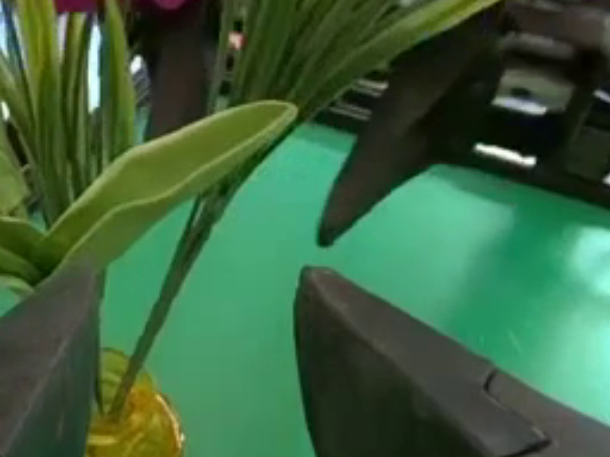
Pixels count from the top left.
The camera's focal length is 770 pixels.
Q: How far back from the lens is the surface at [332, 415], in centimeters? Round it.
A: 9 cm
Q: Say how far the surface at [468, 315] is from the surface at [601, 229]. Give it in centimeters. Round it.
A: 18 cm
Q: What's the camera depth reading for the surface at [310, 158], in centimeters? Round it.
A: 67 cm
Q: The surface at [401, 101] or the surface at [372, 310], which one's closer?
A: the surface at [372, 310]
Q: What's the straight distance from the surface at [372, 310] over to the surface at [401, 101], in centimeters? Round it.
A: 16 cm
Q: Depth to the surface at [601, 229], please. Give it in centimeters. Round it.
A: 67 cm
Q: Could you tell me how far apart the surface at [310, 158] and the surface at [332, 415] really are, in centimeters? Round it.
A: 58 cm
